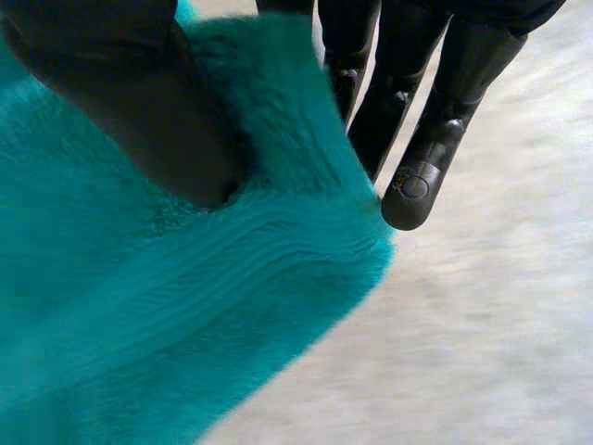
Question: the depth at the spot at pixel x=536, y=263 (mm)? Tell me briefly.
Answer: The spot at pixel x=536, y=263 sits 429 mm from the camera.

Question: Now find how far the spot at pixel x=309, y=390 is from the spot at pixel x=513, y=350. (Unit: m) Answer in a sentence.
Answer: A straight line from the spot at pixel x=513, y=350 to the spot at pixel x=309, y=390 would be 0.250 m long.

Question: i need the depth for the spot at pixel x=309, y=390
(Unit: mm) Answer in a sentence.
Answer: The spot at pixel x=309, y=390 is at a depth of 449 mm.

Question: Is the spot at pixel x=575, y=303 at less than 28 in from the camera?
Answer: Yes

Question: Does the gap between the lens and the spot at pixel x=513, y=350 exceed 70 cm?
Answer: No

